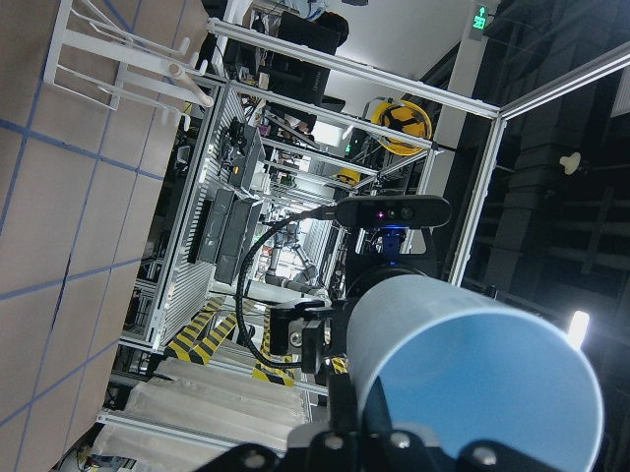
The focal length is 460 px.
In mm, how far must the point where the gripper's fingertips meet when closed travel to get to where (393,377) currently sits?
53

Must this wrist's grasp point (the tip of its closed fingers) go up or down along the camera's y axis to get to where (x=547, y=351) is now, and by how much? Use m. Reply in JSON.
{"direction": "up", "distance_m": 0.020}

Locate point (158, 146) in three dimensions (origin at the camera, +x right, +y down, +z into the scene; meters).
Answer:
(-0.419, -0.243, 1.204)

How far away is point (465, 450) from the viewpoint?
108mm

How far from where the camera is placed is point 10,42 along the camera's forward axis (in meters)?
0.534

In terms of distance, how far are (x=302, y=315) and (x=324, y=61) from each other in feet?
3.979

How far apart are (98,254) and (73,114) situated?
0.371 metres

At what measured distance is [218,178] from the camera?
7.381 feet

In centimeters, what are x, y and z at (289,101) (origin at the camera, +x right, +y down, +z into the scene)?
(-11.7, -57.3, 192.2)

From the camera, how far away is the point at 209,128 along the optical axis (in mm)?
1853

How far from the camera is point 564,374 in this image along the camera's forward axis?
5.74 inches

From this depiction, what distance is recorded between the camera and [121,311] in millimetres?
1286

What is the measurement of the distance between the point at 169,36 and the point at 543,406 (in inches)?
43.89

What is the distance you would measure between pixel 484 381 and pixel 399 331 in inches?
2.81

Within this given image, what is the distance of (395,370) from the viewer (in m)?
0.210

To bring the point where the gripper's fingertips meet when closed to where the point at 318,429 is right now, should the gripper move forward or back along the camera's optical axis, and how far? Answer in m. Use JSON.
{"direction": "back", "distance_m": 0.034}

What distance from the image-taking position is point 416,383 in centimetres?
20.6

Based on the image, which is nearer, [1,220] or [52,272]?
[1,220]

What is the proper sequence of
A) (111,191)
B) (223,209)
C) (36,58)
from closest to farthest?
(36,58), (111,191), (223,209)

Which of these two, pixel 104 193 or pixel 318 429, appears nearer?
pixel 318 429

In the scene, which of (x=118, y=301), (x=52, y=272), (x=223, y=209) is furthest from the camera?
(x=223, y=209)

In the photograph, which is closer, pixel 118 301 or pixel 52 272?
pixel 52 272

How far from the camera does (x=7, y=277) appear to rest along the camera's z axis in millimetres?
668

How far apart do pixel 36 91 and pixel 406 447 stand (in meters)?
0.688

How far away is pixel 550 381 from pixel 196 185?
5.964 ft

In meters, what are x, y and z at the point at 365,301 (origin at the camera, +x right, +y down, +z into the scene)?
(0.021, 0.028, 0.199)

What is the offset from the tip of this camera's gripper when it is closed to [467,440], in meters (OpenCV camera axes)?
(0.046, 0.021, 0.017)
